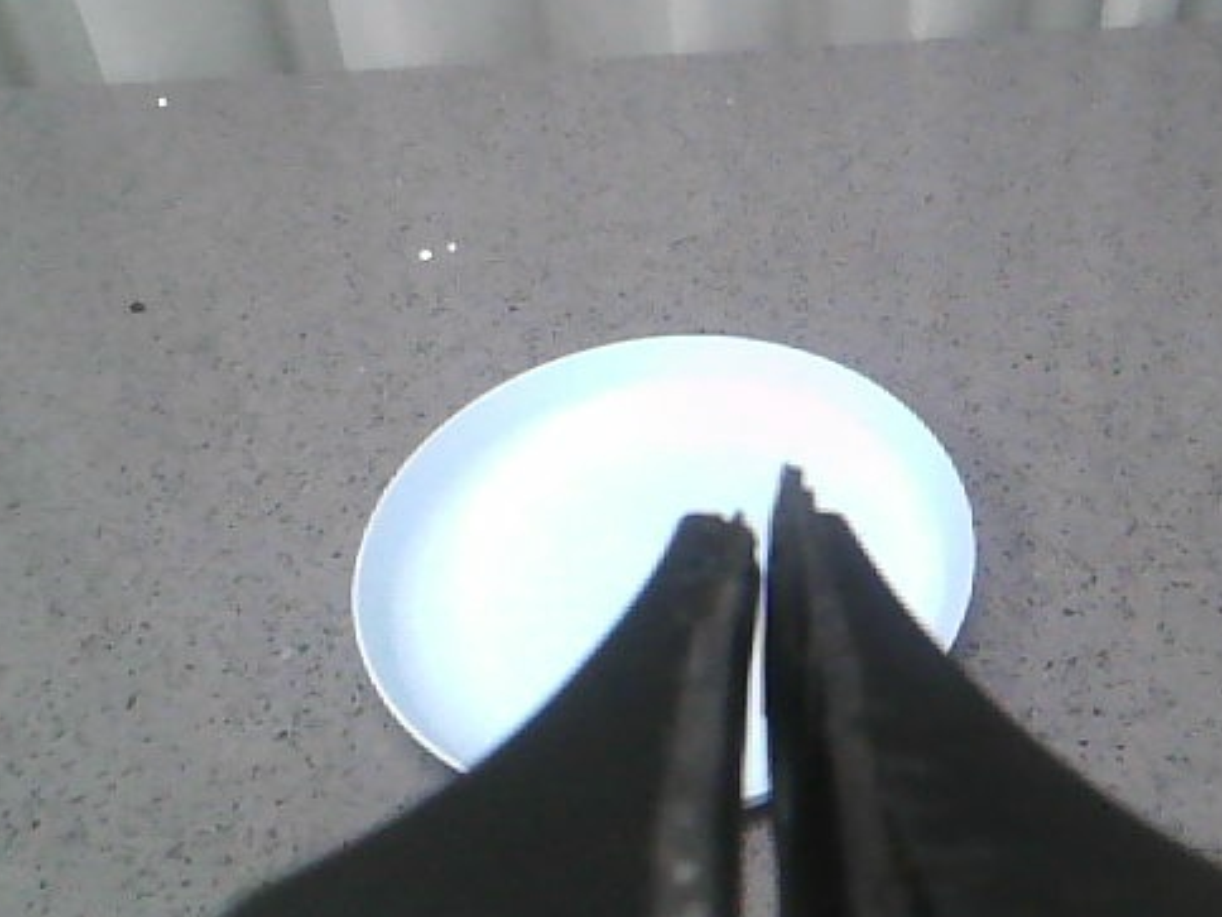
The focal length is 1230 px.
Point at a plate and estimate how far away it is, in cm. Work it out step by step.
Pixel: (523, 526)
Edge pixels: (355, 603), (944, 452)
Size in the image = √((944 − 355)² + (603 − 452)²) = 608 px
Real size ≈ 18.5 cm
Distance = focal length × real size ÷ size in the image = 1230 × 18.5 ÷ 608 = 37.4 cm
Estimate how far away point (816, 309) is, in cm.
49.2
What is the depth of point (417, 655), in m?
0.36
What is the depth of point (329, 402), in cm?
46.0
